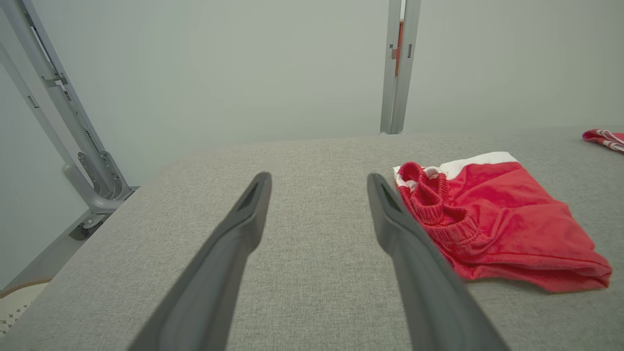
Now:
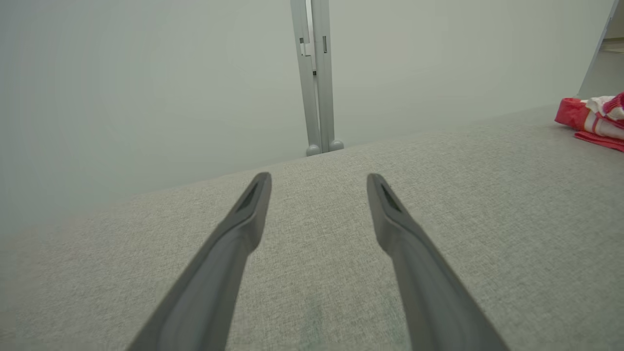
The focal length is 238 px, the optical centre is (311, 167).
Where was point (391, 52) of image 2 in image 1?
[467, 62]
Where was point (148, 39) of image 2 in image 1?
[279, 38]
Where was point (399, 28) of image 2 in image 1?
[478, 42]
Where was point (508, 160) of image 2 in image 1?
[540, 153]
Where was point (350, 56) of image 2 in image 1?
[429, 62]
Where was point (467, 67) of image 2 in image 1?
[540, 81]
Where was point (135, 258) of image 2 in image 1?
[290, 167]
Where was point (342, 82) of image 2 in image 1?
[419, 83]
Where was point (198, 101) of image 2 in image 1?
[303, 86]
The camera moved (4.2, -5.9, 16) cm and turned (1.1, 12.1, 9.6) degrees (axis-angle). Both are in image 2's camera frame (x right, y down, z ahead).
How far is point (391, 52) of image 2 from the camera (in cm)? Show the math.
Match in image 1: (467, 62)
Lens distortion: small
Corrected for the turn = (467, 62) rotated by (-1.1, -12.1, -9.6) degrees = (386, 59)
Disparity in y = 59 − 52 = 7 px, too small to triangulate
Depth ≈ 58.4 cm
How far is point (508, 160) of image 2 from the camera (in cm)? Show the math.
Match in image 1: (540, 153)
Lens distortion: too large to triangulate
Depth ≈ 27.1 cm
